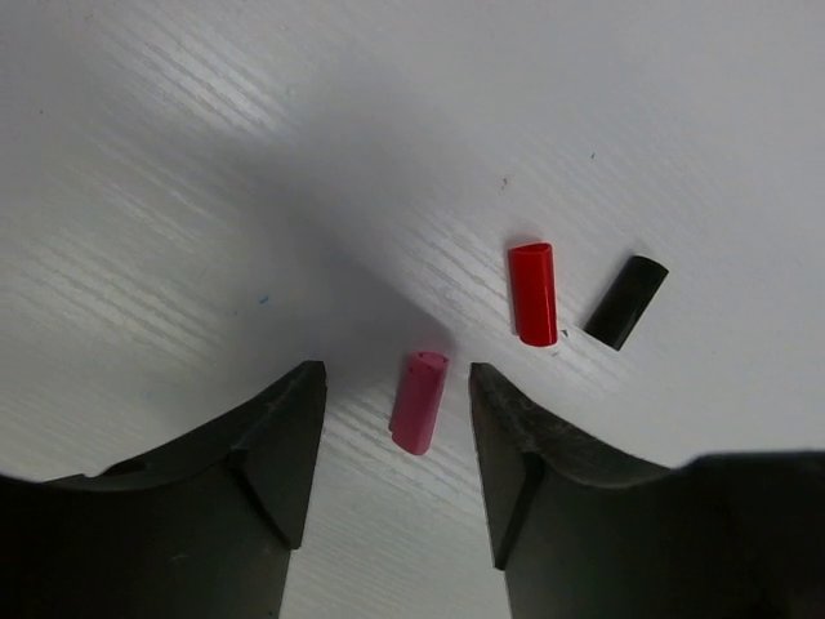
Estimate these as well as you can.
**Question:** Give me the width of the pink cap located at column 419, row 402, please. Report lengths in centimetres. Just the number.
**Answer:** 1.4

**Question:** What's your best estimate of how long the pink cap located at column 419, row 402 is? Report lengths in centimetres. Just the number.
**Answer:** 3.3

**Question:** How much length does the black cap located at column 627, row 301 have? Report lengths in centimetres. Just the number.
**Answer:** 3.0

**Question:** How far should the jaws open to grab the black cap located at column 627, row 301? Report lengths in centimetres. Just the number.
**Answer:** 1.3

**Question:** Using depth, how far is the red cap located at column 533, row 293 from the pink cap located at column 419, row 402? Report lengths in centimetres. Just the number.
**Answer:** 4.8

